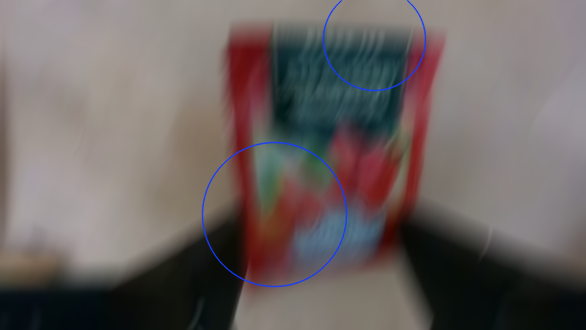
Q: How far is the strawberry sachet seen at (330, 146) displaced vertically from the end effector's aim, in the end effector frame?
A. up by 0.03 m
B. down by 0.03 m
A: A. up by 0.03 m
